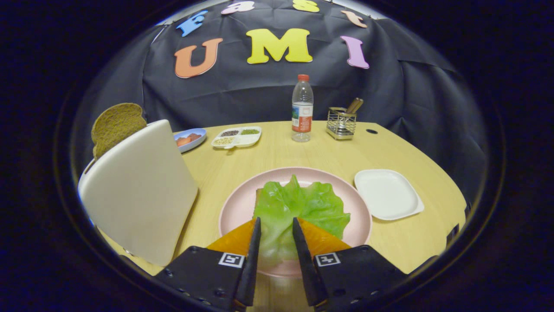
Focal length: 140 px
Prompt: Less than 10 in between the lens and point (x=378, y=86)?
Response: nope

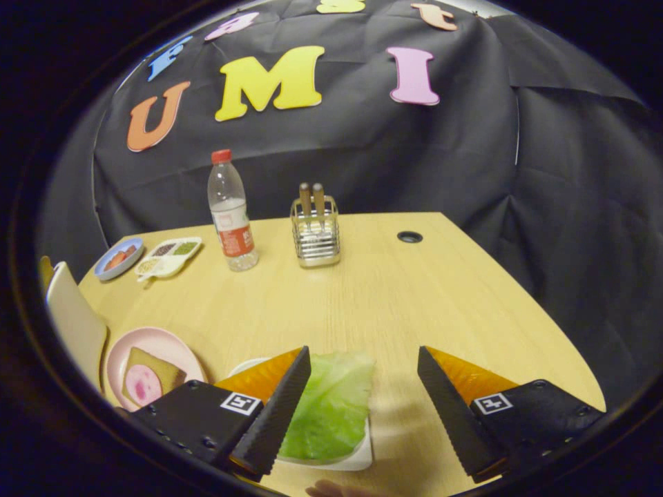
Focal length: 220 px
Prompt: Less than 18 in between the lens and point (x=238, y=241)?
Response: yep

